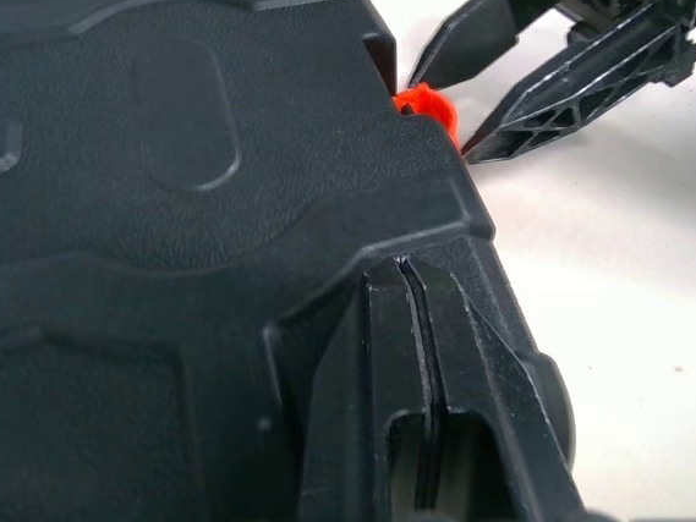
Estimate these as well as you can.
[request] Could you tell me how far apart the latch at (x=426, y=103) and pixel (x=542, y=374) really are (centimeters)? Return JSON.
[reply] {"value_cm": 10.2}
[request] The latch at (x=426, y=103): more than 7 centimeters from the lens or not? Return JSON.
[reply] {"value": true}
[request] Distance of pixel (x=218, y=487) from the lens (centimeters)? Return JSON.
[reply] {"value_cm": 8.6}
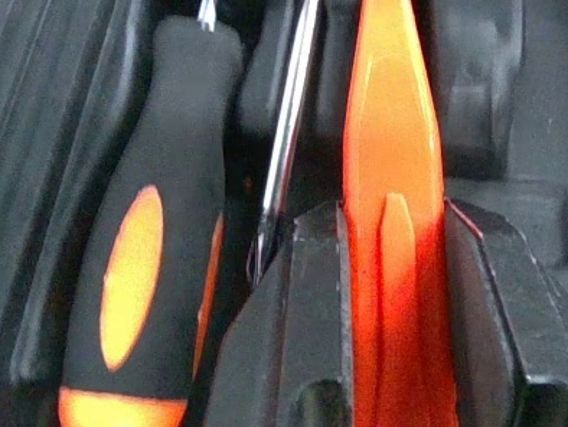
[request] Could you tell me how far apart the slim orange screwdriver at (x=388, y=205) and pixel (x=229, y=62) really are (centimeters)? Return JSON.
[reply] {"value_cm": 4.5}
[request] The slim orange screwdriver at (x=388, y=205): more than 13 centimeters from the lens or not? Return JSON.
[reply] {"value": false}
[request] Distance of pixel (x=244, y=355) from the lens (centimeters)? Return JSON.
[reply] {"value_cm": 6.4}
